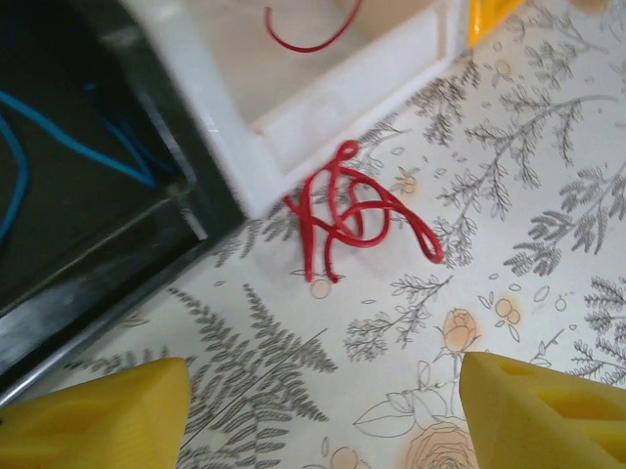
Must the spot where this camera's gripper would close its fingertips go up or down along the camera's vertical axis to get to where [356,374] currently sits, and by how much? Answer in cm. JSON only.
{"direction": "down", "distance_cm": 2.2}

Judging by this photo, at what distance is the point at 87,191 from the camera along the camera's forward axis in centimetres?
14.2

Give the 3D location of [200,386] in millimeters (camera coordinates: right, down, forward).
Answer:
(-43, 56, 139)

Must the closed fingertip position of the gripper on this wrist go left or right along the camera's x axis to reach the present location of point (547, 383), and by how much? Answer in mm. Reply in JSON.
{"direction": "right", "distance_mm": 43}

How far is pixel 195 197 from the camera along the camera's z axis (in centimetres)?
10.9

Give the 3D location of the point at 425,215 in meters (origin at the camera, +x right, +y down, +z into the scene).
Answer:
(0.051, -0.009, 0.176)

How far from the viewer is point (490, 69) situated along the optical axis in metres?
0.205

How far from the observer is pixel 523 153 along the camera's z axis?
198 mm

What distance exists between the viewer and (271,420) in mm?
142

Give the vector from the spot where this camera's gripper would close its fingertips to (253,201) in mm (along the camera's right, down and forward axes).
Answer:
(-22, -45, 29)

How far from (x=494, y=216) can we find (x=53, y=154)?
0.192 m

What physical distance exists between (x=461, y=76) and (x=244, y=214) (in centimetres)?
14.7

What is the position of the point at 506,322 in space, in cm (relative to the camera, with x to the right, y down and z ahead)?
(8.7, 4.0, 17.4)

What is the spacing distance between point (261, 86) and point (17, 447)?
5.91 inches

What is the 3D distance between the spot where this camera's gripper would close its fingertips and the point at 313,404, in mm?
62

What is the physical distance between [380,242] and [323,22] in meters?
0.111

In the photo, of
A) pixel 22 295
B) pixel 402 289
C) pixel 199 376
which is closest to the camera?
pixel 22 295

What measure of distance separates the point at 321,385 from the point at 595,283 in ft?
0.486

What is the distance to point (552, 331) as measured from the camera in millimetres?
178

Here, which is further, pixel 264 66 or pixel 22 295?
pixel 264 66

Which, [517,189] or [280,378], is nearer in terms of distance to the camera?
[280,378]

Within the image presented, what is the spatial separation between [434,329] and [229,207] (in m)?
0.104

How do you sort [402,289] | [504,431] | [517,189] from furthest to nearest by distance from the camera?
[517,189] > [402,289] > [504,431]

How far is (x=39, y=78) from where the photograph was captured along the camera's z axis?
0.481 feet

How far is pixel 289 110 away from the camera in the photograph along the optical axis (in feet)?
0.397

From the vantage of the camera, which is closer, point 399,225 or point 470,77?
point 399,225

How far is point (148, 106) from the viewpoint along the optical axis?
0.293ft
